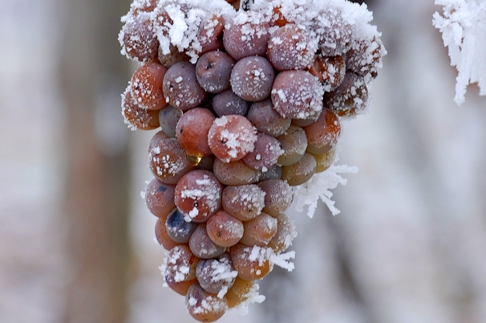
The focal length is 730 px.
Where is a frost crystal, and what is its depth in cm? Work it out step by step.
Position in the image: (321, 189)
Edge pixels: (297, 210), (353, 166)
Size in pixels = sqrt((353 - 297)^2 + (210 - 166)^2) = 71 px
Actual size: about 2.1 cm
Depth = focal length * actual size / size in pixels = 730 * 2.1 / 71 = 21.6 cm
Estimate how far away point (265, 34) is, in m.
0.182
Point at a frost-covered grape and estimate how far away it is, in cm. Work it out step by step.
Position in the image: (198, 195)
Edge pixels: (194, 221), (202, 169)
Size in pixels = sqrt((202 - 194)^2 + (221 - 169)^2) = 53 px
Actual size: about 1.3 cm
Depth = focal length * actual size / size in pixels = 730 * 1.3 / 53 = 17.9 cm
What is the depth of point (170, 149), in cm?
19.2
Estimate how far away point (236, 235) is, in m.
0.188
